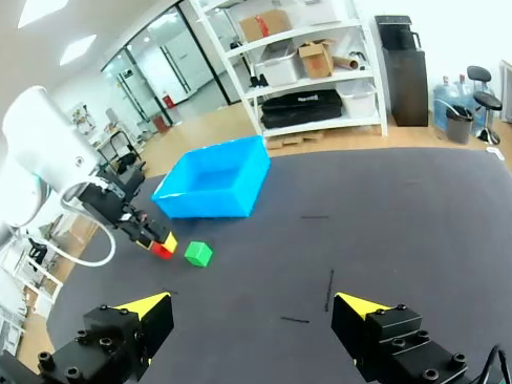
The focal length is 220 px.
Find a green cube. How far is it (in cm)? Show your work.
Pixel: (198, 253)
Endpoints: (192, 265), (204, 242)
Size in pixels = sqrt((204 - 192)**2 + (265 - 242)**2) = 26 px
True size ~ 4.3 cm
Depth = focal length * true size / size in pixels = 220 * 4.3 / 26 = 36.4 cm
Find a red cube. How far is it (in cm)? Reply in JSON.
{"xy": [161, 251], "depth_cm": 40.0}
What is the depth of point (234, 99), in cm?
333.5
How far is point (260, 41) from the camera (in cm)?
121.2
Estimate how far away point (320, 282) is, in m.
0.273
